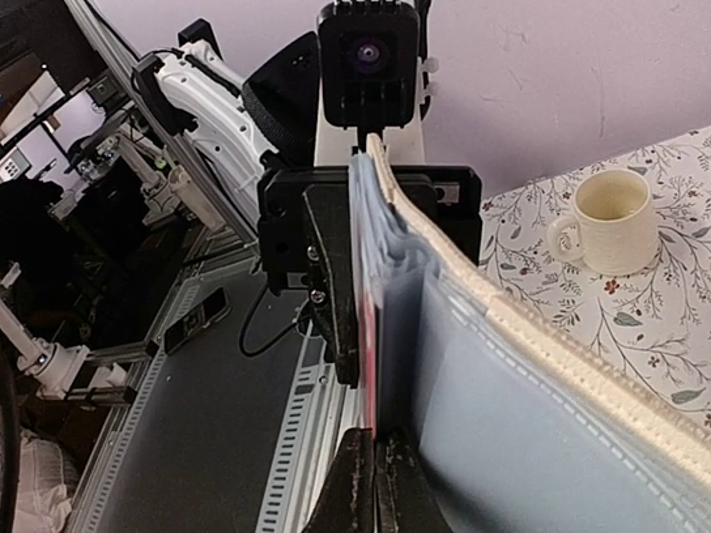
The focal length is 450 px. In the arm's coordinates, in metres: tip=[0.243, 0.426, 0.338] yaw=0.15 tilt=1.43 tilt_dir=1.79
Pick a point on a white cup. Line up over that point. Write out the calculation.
White cup: pixel (616, 248)
Going straight down, the gripper lands: below the picture
Offset right in the picture ≈ 0.162 m
Offset up in the picture ≈ 0.287 m
Picture right, in the arm's axes = (cos(yaw), sin(yaw)) = (cos(0.15), sin(0.15)) = (0.989, 0.149)
Picture up, in the arm's axes = (-sin(yaw), cos(yaw)) = (-0.149, 0.989)
Move = offset right * picture right + offset up * picture up = 0.162 * (0.989, 0.149) + 0.287 * (-0.149, 0.989) = (0.117, 0.308) m
New position = tip + move = (0.243, 0.426) + (0.117, 0.308) = (0.360, 0.734) m
Distance to move = sqrt(0.117^2 + 0.308^2) = 0.329 m
Lined up to begin with (within 0.02 m)? 0.329 >= 0.02, so no
